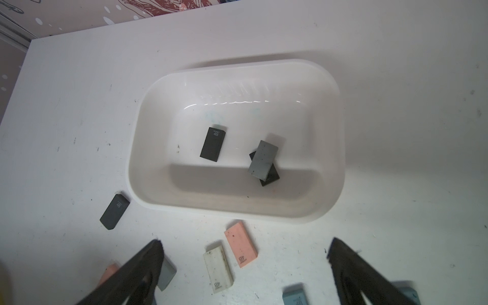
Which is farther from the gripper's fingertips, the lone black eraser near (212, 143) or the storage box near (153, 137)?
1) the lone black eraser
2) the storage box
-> 2
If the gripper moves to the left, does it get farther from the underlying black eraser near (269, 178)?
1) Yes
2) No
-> 1
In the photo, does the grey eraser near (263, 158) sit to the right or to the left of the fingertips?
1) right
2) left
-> 1
